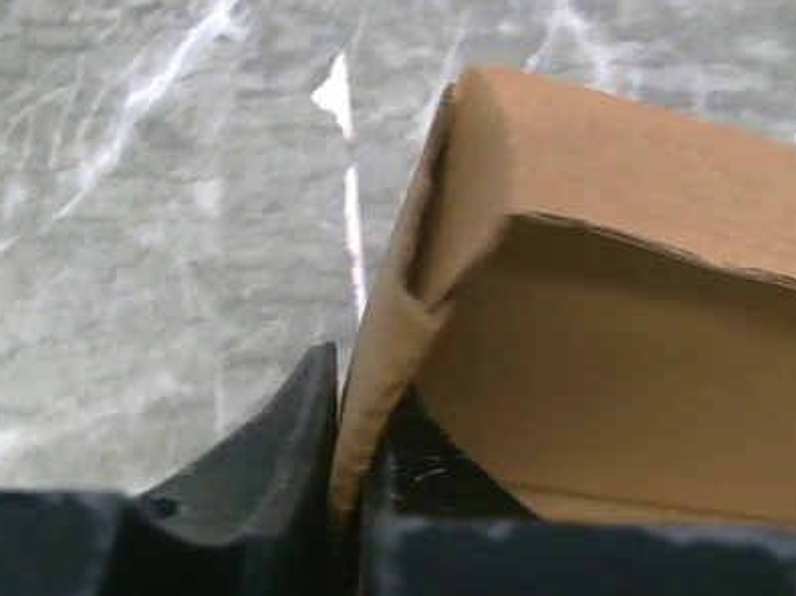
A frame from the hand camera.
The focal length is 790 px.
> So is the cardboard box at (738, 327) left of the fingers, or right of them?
right
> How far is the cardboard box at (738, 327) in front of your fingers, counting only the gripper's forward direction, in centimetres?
0.8
